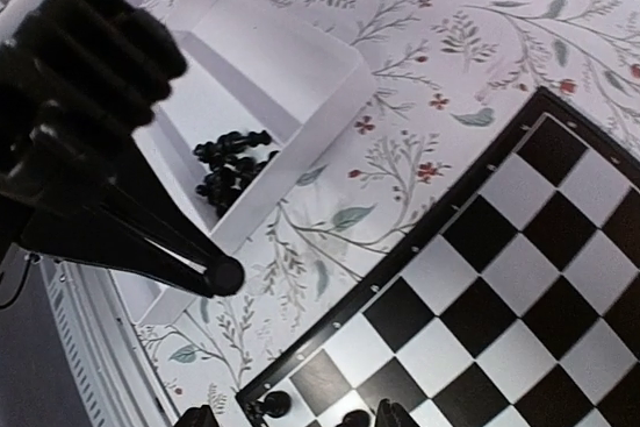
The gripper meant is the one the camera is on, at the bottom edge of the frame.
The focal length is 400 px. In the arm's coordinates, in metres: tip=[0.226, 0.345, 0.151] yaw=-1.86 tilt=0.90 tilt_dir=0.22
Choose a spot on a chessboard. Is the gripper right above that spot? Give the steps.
Chessboard: at (507, 321)
Where the gripper would land: (415, 377)
Error right in the picture ≈ 0.051 m
Error up in the picture ≈ 0.024 m
Picture right, in the arm's axes = (cos(yaw), sin(yaw)) = (cos(-1.86), sin(-1.86)) = (-0.285, -0.958)
Picture up, in the arm's axes = (-sin(yaw), cos(yaw)) = (0.958, -0.285)
Move = error right × picture right + error up × picture up = 0.051 × (-0.285, -0.958) + 0.024 × (0.958, -0.285) = (0.008, -0.056) m
New position = tip + move = (0.226, 0.345) + (0.008, -0.056) = (0.234, 0.289) m
Distance to move = √(0.008² + (-0.056)²) = 0.057 m
Lined up (within 0.02 m)? 0.057 ≥ 0.02, so no
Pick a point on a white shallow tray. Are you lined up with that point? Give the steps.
White shallow tray: at (266, 71)
Where the gripper would land: (415, 377)
Error right in the picture ≈ -0.101 m
Error up in the picture ≈ 0.246 m
Picture right, in the arm's axes = (cos(yaw), sin(yaw)) = (cos(-1.86), sin(-1.86)) = (-0.285, -0.958)
Picture up, in the arm's axes = (-sin(yaw), cos(yaw)) = (0.958, -0.285)
Move = error right × picture right + error up × picture up = -0.101 × (-0.285, -0.958) + 0.246 × (0.958, -0.285) = (0.264, 0.027) m
New position = tip + move = (0.226, 0.345) + (0.264, 0.027) = (0.490, 0.372) m
Distance to move = √(0.264² + 0.027²) = 0.265 m
Lined up (within 0.02 m)? 0.265 ≥ 0.02, so no
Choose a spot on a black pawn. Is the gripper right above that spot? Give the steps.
Black pawn: at (357, 421)
Where the gripper would land: (415, 377)
Error right in the picture ≈ -0.033 m
Error up in the picture ≈ -0.025 m
Picture right, in the arm's axes = (cos(yaw), sin(yaw)) = (cos(-1.86), sin(-1.86)) = (-0.285, -0.958)
Picture up, in the arm's axes = (-sin(yaw), cos(yaw)) = (0.958, -0.285)
Move = error right × picture right + error up × picture up = -0.033 × (-0.285, -0.958) + (-0.025) × (0.958, -0.285) = (-0.015, 0.039) m
New position = tip + move = (0.226, 0.345) + (-0.015, 0.039) = (0.211, 0.384) m
Distance to move = √((-0.015)² + 0.039²) = 0.042 m
Lined up (within 0.02 m)? 0.042 ≥ 0.02, so no
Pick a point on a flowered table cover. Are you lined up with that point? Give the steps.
Flowered table cover: at (460, 26)
Where the gripper would land: (415, 377)
Error right in the picture ≈ 0.064 m
Error up in the picture ≈ 0.224 m
Picture right, in the arm's axes = (cos(yaw), sin(yaw)) = (cos(-1.86), sin(-1.86)) = (-0.285, -0.958)
Picture up, in the arm's axes = (-sin(yaw), cos(yaw)) = (0.958, -0.285)
Move = error right × picture right + error up × picture up = 0.064 × (-0.285, -0.958) + 0.224 × (0.958, -0.285) = (0.196, -0.125) m
New position = tip + move = (0.226, 0.345) + (0.196, -0.125) = (0.422, 0.220) m
Distance to move = √(0.196² + (-0.125)²) = 0.232 m
Lined up (within 0.02 m)? 0.232 ≥ 0.02, so no
